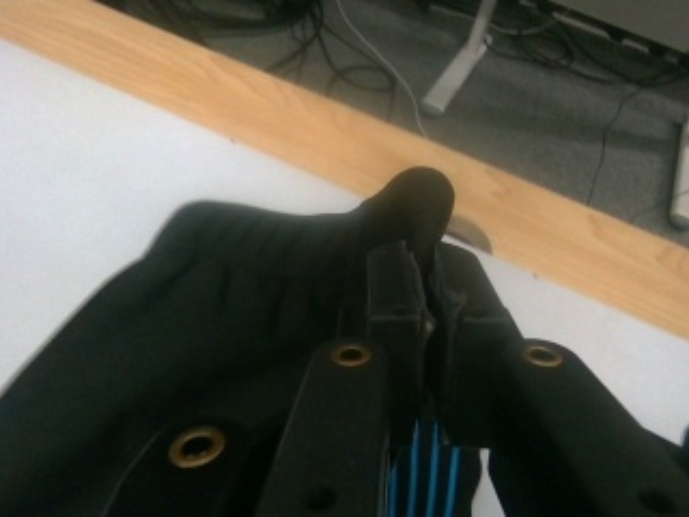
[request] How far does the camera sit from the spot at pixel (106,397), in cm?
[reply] 19.2 centimetres
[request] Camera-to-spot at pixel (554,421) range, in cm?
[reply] 5.6 centimetres
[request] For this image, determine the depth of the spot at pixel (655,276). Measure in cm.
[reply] 30.6 centimetres
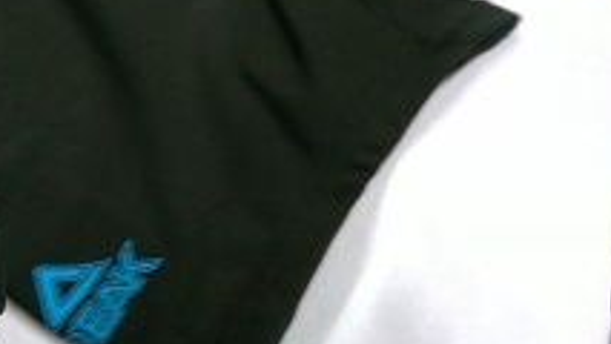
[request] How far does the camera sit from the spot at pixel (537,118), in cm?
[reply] 22.9 centimetres
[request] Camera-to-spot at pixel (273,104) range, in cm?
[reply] 19.9 centimetres
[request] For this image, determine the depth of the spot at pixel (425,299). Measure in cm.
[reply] 17.7 centimetres
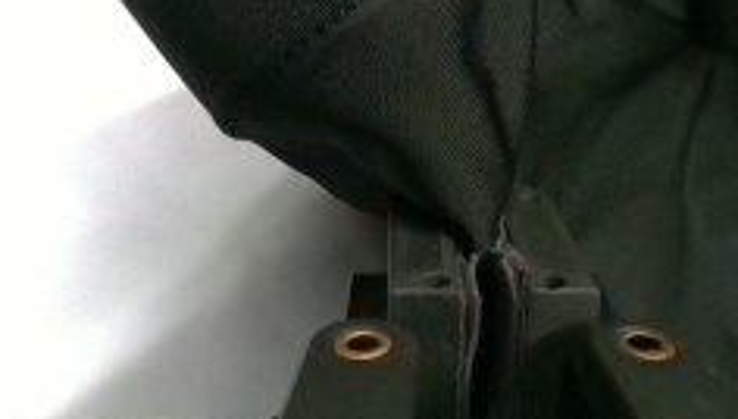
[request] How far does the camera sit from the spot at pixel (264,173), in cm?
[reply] 17.8 centimetres
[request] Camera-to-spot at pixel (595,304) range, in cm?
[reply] 7.9 centimetres
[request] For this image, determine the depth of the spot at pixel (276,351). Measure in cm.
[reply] 15.2 centimetres
